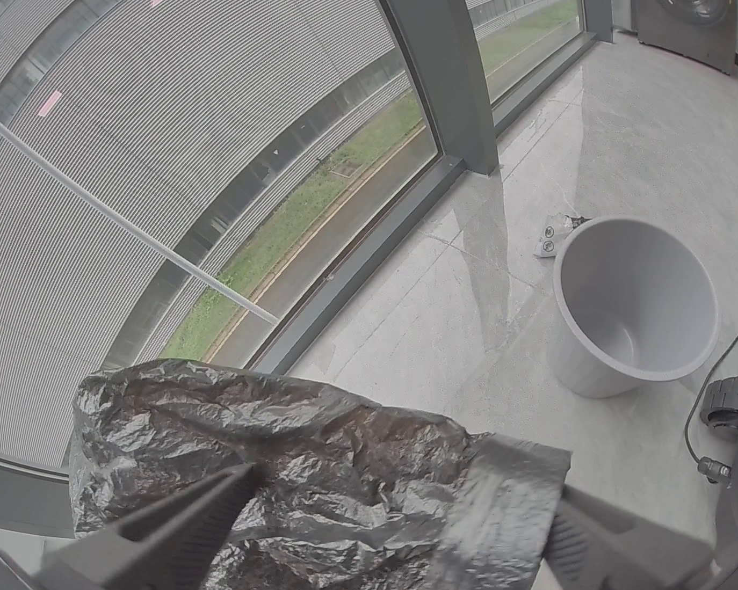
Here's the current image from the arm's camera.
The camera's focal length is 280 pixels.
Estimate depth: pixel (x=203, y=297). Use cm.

52.0 centimeters.

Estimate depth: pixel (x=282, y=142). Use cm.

49.5 centimeters.

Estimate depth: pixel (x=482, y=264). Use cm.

60.0 centimeters.

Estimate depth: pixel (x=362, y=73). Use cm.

52.2 centimeters.

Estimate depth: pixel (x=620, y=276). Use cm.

34.1 centimeters.

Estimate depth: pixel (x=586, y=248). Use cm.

32.6 centimeters.

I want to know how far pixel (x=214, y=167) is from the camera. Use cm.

43.6 centimeters.

